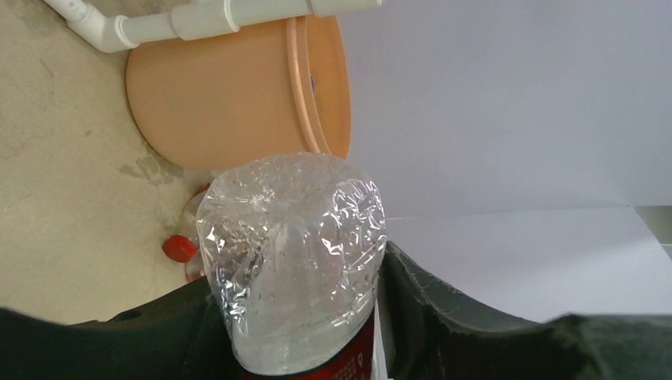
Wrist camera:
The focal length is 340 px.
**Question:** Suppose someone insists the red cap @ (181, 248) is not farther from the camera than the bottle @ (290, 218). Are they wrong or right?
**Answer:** wrong

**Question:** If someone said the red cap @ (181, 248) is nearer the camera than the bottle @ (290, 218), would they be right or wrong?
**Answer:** wrong

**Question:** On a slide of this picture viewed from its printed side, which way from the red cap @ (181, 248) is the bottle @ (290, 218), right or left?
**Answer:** right

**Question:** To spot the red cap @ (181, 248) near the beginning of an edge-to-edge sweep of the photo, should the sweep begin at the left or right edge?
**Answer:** left

